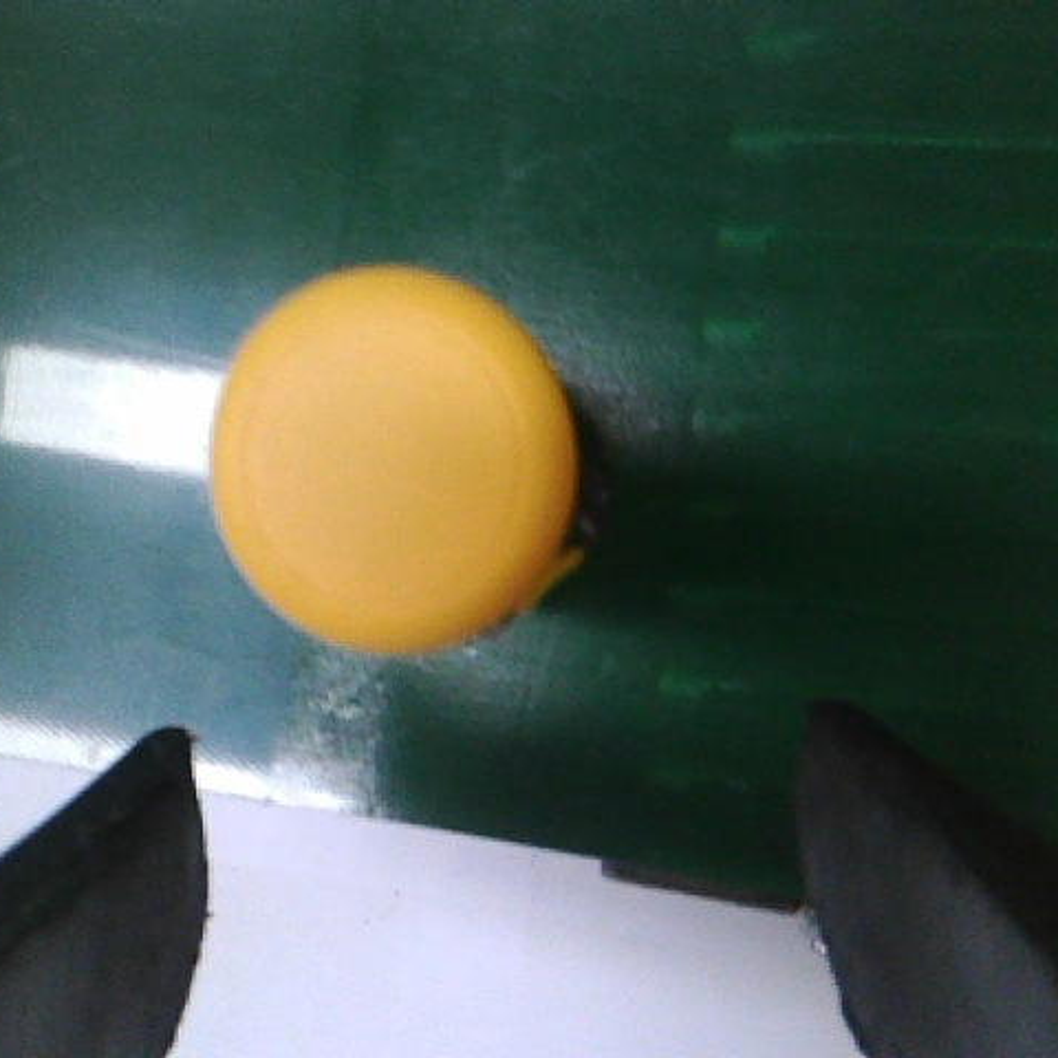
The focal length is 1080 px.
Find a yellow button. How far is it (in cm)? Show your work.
Pixel: (395, 461)
Endpoints: (394, 267), (394, 651)
Span in pixels = 651 − 267 = 384 px
Actual span ≈ 3.8 cm
Depth = focal length × actual span ÷ span in pixels = 1080 × 3.8 ÷ 384 = 10.7 cm
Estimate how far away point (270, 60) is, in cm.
18.6
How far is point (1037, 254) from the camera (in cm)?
17.4
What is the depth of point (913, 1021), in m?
0.090
